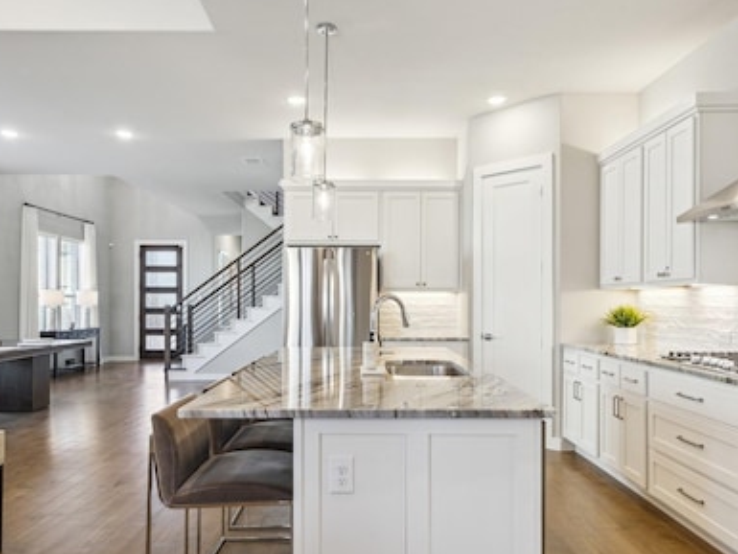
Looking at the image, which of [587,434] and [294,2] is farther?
[587,434]

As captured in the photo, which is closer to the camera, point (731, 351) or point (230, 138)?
point (731, 351)

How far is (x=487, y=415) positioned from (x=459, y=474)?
22cm

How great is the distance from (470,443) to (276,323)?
23.7 feet

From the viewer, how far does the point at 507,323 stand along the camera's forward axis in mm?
5285

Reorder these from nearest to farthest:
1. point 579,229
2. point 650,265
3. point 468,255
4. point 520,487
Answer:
point 520,487 < point 650,265 < point 579,229 < point 468,255

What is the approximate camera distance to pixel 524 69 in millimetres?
4630

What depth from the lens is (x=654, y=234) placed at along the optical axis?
4024 millimetres

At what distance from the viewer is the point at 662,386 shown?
3.30m

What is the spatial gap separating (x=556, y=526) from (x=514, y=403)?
1750mm

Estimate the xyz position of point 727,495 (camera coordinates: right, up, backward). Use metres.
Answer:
(1.61, -0.98, -2.71)

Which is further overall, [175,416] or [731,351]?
[731,351]

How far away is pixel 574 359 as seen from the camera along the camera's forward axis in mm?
4639

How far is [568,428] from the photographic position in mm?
4763

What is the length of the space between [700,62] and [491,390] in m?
3.19

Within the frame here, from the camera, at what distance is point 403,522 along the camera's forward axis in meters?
1.90

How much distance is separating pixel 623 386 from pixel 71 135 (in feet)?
19.2

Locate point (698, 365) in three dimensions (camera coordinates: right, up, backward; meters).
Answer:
(1.64, -0.44, -3.04)

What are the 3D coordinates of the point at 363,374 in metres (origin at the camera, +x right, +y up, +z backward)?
(-0.03, -0.44, -2.72)

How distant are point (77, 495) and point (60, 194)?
848 centimetres

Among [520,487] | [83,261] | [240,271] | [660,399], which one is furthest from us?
[83,261]

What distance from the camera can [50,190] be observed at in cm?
1061

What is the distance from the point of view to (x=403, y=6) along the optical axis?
367cm
